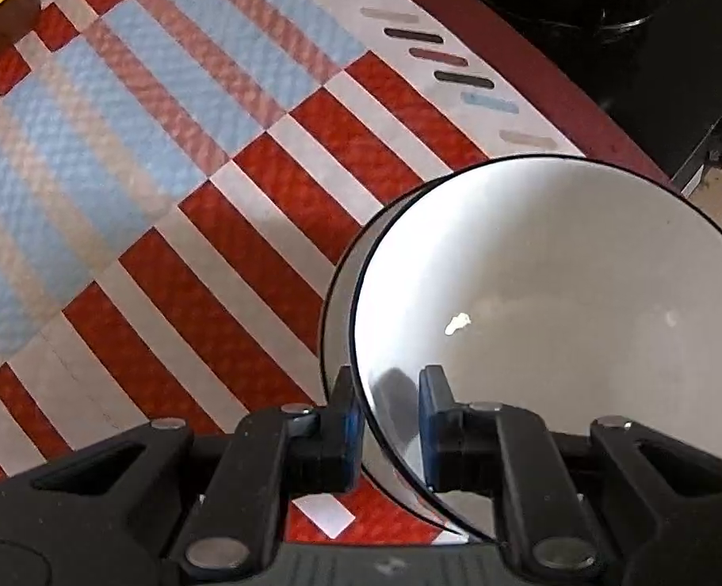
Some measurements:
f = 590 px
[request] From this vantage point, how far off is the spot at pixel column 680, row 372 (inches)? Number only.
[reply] 6
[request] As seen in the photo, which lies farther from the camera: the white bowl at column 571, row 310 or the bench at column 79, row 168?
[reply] bench
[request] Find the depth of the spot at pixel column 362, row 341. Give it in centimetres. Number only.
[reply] 14
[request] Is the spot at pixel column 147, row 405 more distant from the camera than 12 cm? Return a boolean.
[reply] true
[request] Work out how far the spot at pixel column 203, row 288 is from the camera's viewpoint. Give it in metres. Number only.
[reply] 0.23
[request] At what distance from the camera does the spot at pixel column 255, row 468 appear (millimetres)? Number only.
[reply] 83
